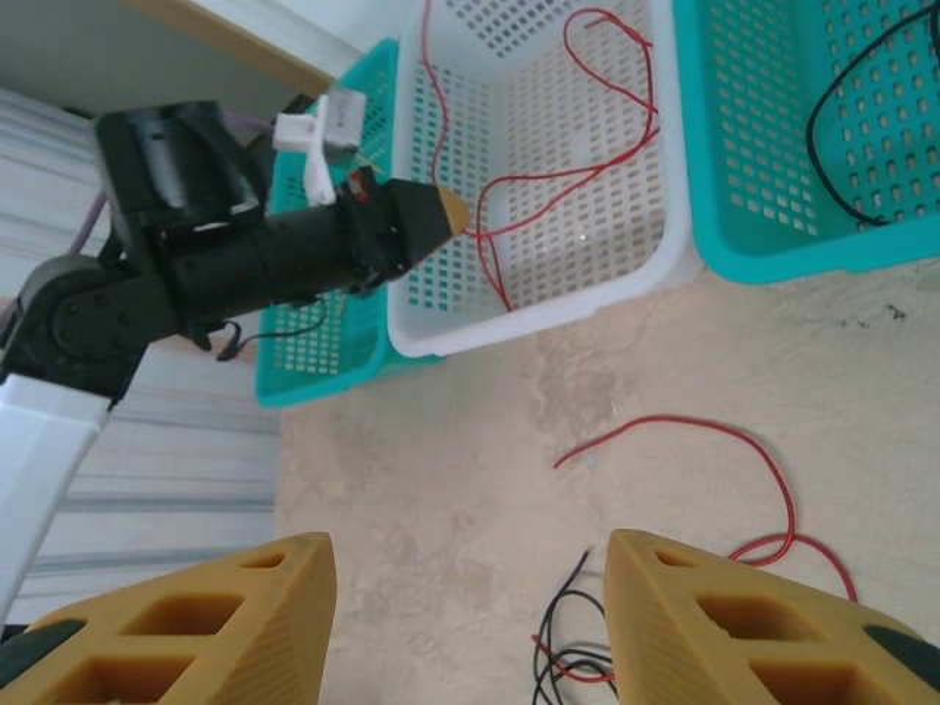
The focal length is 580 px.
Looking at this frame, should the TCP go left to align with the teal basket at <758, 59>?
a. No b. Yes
a. No
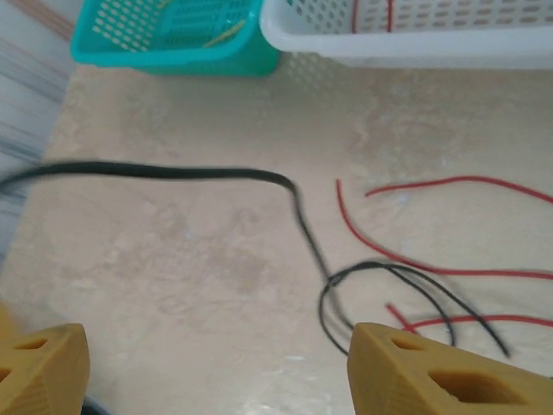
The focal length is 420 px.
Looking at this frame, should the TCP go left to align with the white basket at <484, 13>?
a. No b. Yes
a. No
